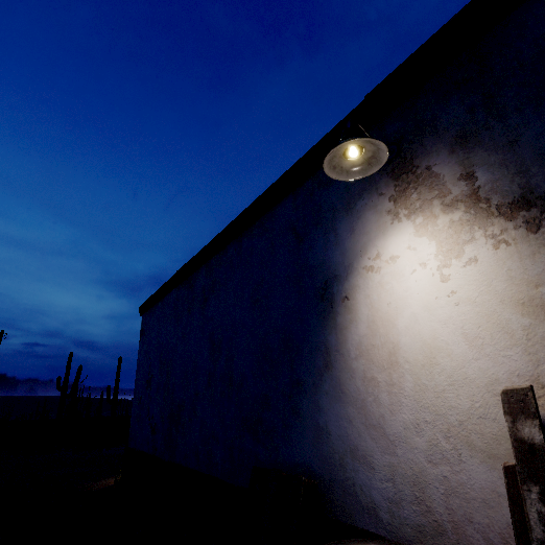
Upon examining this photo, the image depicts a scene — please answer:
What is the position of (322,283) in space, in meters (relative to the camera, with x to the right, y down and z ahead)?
(0.47, 0.10, 3.29)

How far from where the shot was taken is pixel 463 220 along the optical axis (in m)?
2.27

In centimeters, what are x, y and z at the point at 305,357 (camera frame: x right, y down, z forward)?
(31, 82, 331)

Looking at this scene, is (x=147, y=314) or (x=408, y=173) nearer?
(x=408, y=173)

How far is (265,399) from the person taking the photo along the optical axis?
372 centimetres

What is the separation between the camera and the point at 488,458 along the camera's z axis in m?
1.95

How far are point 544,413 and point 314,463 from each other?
182 centimetres

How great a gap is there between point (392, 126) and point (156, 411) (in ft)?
21.2

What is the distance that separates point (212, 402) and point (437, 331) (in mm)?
3446

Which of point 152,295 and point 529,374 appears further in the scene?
point 152,295

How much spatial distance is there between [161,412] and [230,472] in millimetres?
2876

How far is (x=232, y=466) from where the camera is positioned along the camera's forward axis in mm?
4042

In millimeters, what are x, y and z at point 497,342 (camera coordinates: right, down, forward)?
(1277, 399, 2002)

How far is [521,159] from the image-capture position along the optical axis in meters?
2.05

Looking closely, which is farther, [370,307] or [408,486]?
[370,307]

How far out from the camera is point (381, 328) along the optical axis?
265 centimetres

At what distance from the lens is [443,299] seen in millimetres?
2297

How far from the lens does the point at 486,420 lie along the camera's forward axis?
6.52 feet

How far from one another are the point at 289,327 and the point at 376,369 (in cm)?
115

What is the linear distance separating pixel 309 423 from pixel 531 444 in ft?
5.79

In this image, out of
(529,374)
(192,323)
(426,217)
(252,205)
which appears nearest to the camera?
(529,374)

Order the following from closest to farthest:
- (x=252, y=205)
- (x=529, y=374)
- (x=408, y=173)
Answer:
(x=529, y=374) < (x=408, y=173) < (x=252, y=205)

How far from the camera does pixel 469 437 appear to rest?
6.70ft
